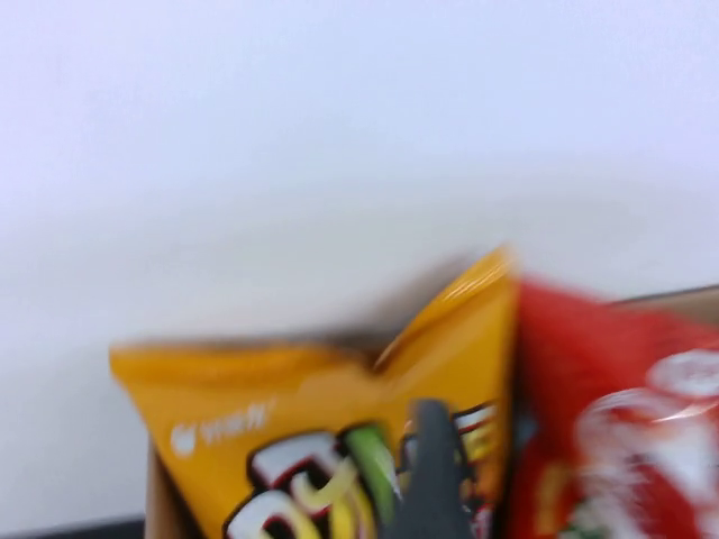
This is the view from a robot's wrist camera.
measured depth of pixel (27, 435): 14 in
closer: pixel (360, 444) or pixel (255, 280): pixel (360, 444)
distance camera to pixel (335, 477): 11 in
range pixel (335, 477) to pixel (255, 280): 4 in
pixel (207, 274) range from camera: 12 in
